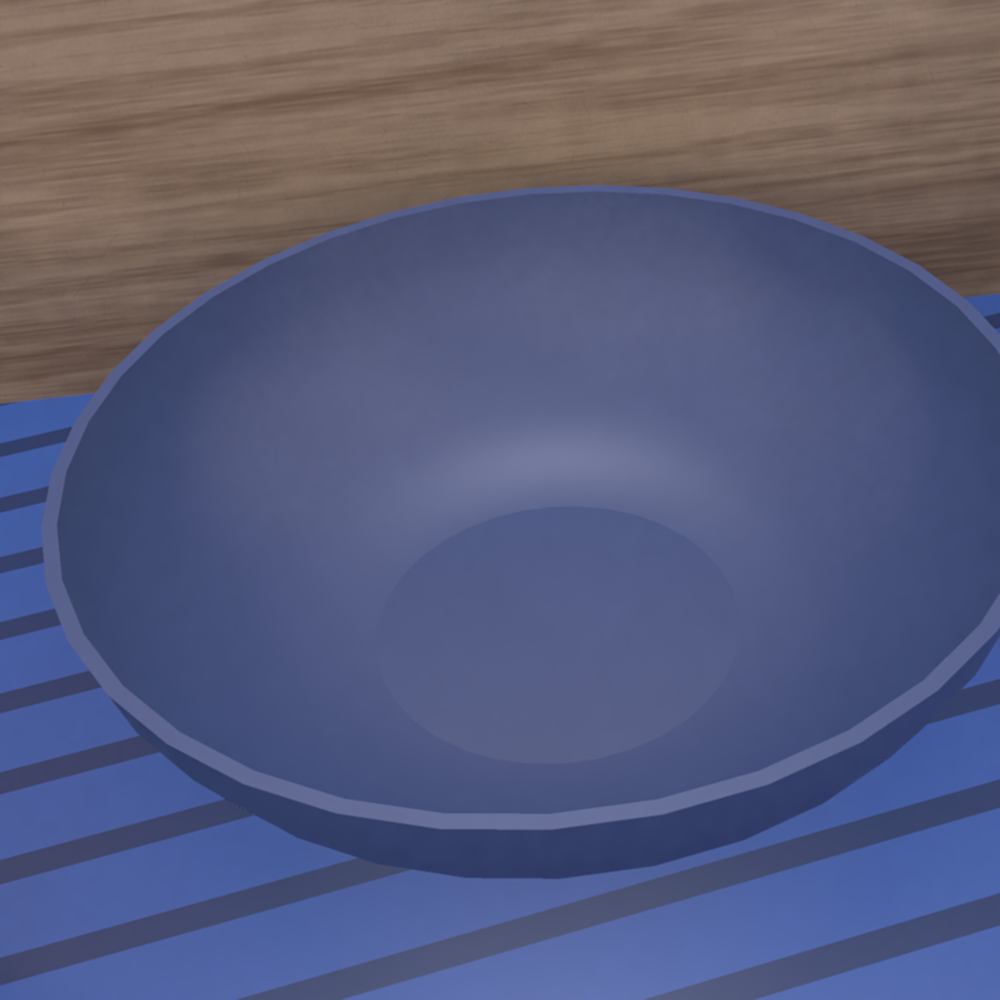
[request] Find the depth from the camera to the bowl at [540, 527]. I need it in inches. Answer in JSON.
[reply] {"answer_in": 15.0}
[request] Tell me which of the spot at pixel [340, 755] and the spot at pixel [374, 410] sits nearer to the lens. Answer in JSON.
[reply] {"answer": "spot at pixel [340, 755]"}
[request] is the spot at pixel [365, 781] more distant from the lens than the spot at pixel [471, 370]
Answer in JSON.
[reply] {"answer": false}
